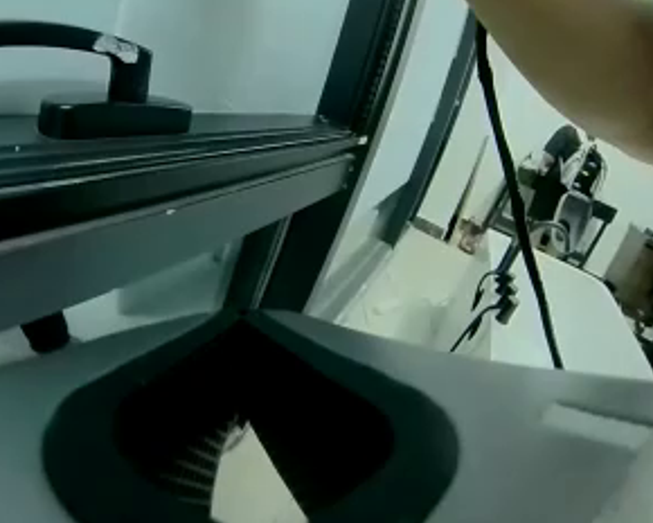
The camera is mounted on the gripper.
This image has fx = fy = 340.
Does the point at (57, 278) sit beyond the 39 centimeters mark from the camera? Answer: No.
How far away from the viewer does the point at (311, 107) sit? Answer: 50.5 centimeters.
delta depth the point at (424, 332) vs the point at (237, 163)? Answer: 173.4 centimeters.
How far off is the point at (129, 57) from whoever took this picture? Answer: 15.5 centimeters.
